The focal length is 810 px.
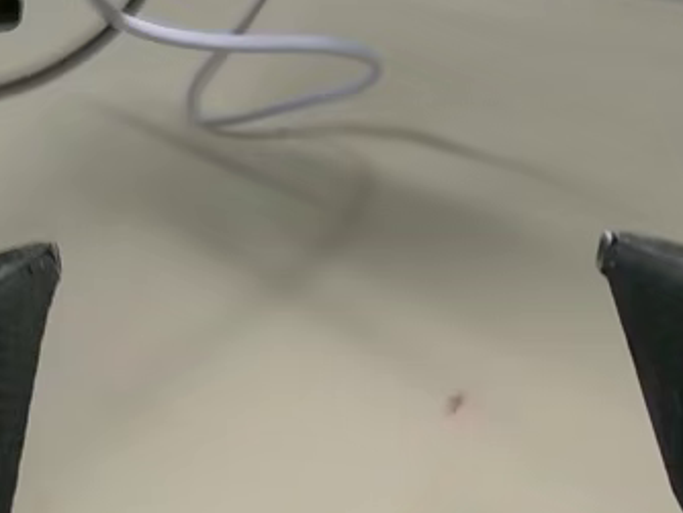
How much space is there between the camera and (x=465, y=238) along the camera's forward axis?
0.910 ft

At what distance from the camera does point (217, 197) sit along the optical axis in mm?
326

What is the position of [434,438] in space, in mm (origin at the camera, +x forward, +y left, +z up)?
(235, -25, -51)

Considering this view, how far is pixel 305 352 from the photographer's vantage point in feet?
0.89

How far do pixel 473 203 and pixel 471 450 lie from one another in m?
0.09

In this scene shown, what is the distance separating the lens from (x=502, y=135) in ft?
0.98

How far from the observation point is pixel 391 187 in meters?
0.30

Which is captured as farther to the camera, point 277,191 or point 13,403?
point 277,191

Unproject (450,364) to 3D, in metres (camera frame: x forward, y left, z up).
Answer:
(0.250, -0.032, -0.032)

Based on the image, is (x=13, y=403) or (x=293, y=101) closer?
(x=13, y=403)

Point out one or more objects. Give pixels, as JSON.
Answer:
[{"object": "thin white cord", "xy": [281, 80]}]

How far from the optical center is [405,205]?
29.4cm

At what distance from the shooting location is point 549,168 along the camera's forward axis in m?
0.28

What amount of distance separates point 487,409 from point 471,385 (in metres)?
0.01

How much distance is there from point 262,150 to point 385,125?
0.05 m

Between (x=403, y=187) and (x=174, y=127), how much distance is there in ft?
0.39

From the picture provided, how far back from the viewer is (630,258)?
10.1cm
